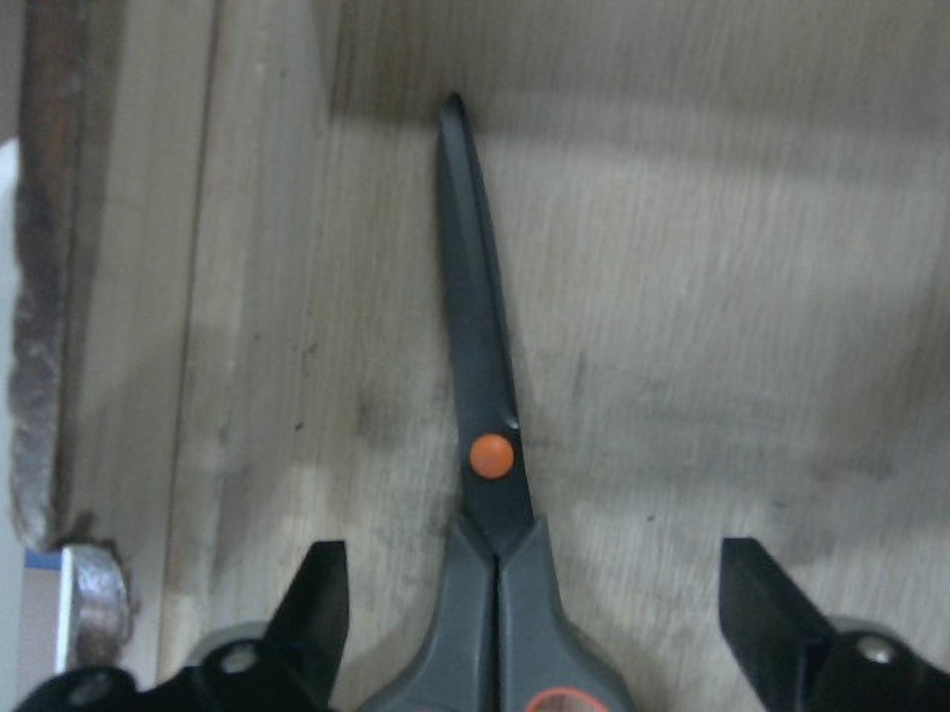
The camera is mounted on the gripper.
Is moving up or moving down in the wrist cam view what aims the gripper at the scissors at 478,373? Move up in the image.
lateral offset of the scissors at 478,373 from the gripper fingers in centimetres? 1.2 cm left, roughly.
